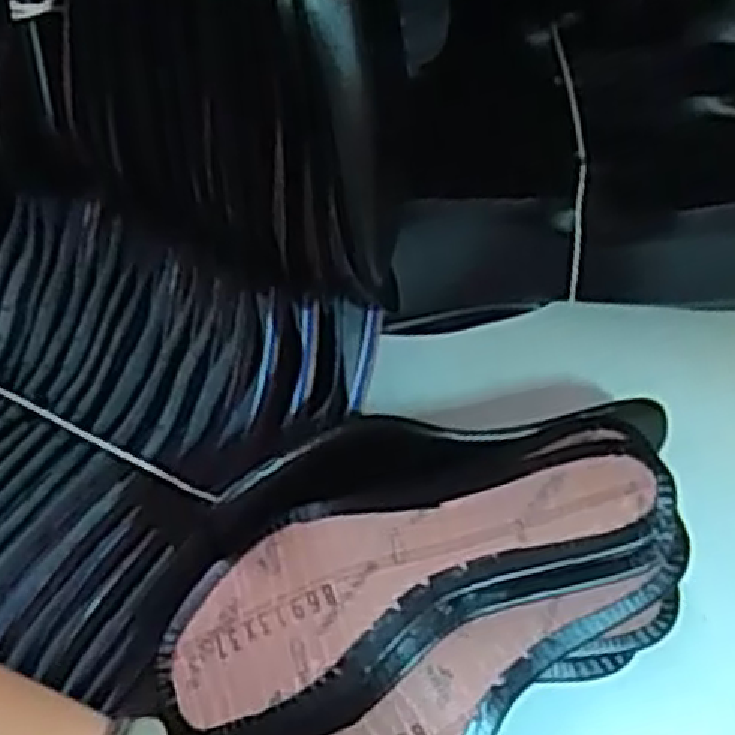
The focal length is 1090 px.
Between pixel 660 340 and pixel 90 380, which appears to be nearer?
pixel 90 380

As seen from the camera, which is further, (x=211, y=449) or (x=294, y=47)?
(x=211, y=449)

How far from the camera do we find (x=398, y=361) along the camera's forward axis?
59.9 cm

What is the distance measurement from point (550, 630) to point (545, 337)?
0.18 meters

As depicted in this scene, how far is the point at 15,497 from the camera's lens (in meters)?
0.49

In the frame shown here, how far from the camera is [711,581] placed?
1.733 ft

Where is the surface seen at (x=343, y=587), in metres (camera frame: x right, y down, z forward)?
(-0.010, 0.089, 0.433)

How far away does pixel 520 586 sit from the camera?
1.499ft

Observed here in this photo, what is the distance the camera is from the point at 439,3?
52.0 centimetres

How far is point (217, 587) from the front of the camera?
44.9cm

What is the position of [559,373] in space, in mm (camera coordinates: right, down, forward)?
(103, 4, 585)

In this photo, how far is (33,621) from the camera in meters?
0.47

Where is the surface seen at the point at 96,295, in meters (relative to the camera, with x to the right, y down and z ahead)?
(-0.122, -0.031, 0.508)

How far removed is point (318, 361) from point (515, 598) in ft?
0.44

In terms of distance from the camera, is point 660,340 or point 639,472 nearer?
point 639,472

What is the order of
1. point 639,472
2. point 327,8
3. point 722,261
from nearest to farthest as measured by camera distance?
point 327,8
point 639,472
point 722,261

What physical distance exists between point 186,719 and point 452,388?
238 mm

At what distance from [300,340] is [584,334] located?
180mm

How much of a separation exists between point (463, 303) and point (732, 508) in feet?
0.59

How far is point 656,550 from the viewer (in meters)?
0.47

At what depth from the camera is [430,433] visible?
49.6 centimetres

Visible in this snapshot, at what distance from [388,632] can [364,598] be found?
0.02 m

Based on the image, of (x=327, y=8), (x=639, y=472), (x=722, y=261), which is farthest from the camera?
(x=722, y=261)
